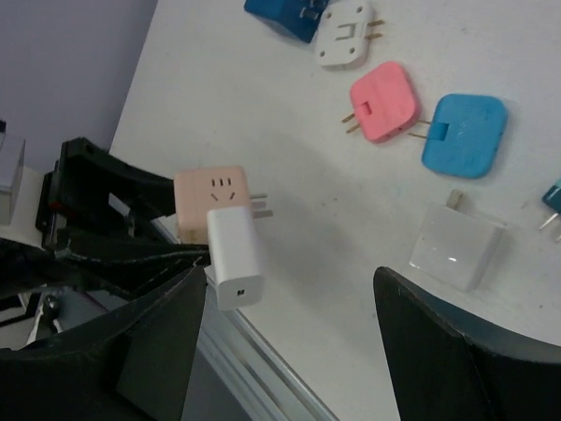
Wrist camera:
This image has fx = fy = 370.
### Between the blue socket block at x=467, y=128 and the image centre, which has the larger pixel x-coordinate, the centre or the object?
the object

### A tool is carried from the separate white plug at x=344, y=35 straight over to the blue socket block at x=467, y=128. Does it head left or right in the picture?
right

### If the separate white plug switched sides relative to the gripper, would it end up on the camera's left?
yes

